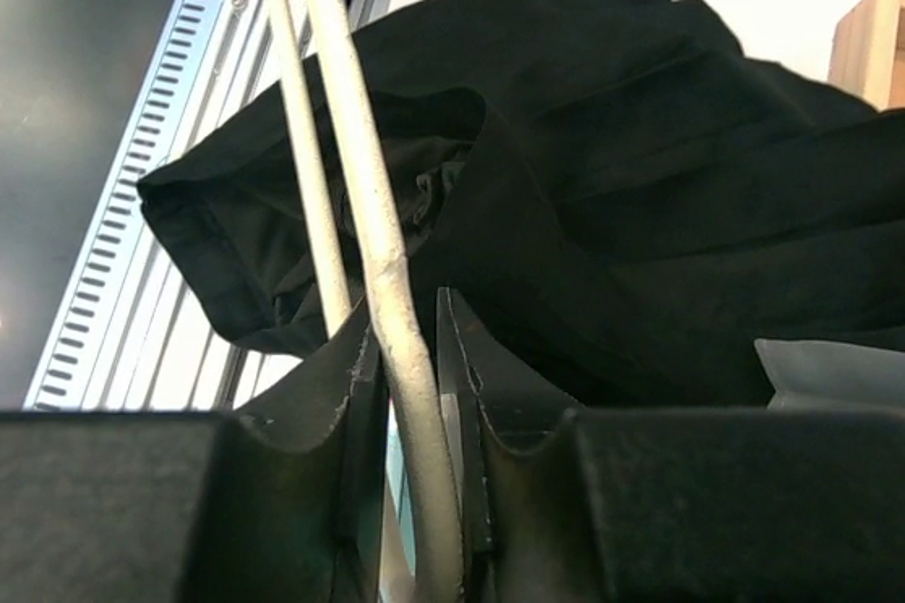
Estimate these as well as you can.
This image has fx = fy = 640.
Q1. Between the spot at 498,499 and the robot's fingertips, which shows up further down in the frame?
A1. the spot at 498,499

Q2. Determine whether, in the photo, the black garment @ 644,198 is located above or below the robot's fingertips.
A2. above

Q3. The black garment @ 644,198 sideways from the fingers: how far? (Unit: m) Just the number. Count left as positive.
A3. -0.13

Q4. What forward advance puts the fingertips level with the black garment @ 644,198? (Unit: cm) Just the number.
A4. 16

